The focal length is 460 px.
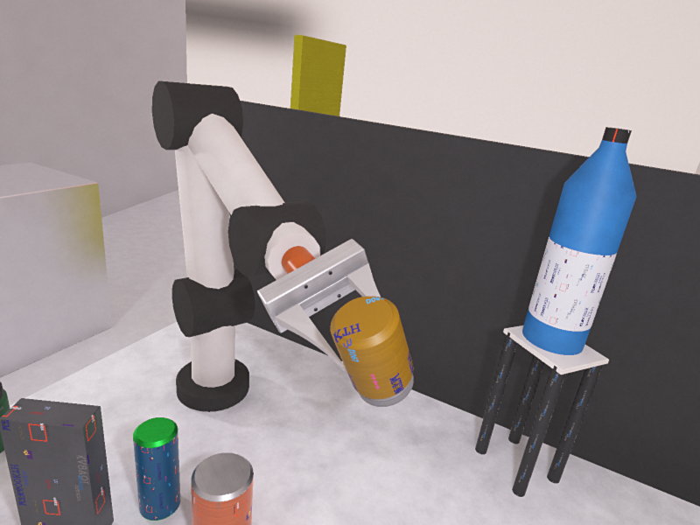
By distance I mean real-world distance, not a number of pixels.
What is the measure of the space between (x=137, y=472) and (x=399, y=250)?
0.593 metres

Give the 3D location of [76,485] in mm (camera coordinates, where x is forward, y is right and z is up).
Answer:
(539, -318, -259)

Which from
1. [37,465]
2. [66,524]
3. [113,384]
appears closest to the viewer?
[37,465]

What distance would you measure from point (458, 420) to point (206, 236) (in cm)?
56.3

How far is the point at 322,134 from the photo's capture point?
3.140ft

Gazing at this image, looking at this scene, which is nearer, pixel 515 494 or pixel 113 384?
pixel 515 494

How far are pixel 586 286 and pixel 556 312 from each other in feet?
0.179

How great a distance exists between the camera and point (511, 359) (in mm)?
724

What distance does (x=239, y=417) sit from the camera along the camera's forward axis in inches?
32.07

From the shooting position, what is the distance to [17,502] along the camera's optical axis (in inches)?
21.70

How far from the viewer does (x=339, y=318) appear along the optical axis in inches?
17.66

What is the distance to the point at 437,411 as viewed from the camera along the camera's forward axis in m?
0.888

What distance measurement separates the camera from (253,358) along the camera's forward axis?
983 mm

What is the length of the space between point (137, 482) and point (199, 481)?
0.109m

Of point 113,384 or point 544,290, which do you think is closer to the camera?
point 544,290

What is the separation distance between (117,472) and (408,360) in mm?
503

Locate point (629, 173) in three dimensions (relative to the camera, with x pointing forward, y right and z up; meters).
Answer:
(0.589, 0.355, 0.113)

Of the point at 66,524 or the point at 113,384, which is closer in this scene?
the point at 66,524

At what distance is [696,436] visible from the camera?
0.785 metres

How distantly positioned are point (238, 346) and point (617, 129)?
807 millimetres

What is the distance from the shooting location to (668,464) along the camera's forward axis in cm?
82.0

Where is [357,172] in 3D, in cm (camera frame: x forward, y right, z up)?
(94.4, 1.5, 18.3)

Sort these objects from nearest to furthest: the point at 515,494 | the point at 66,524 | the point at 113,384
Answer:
the point at 66,524
the point at 515,494
the point at 113,384
